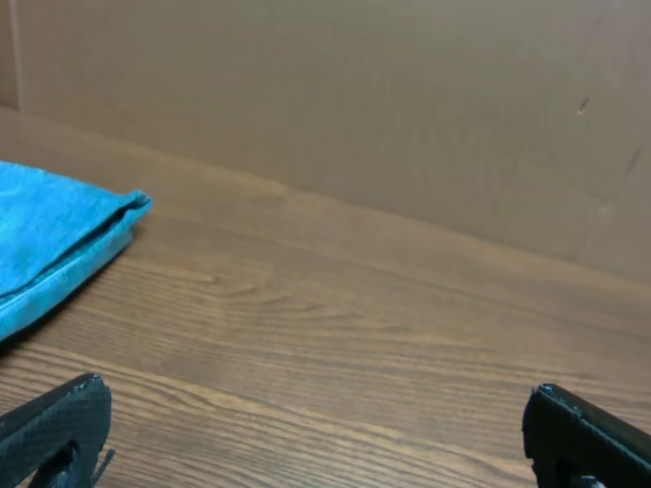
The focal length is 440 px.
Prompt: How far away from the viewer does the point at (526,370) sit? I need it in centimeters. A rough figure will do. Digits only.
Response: 40

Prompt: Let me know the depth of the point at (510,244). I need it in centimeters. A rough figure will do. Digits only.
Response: 64

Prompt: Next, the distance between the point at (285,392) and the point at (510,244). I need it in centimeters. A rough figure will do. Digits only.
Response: 46

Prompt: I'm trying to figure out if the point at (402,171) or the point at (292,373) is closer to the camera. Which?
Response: point at (292,373)

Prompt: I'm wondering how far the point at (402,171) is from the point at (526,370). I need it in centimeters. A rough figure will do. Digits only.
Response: 31

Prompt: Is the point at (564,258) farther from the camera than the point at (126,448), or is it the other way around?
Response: point at (564,258)

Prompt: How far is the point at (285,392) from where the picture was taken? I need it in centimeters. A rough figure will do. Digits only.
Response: 31

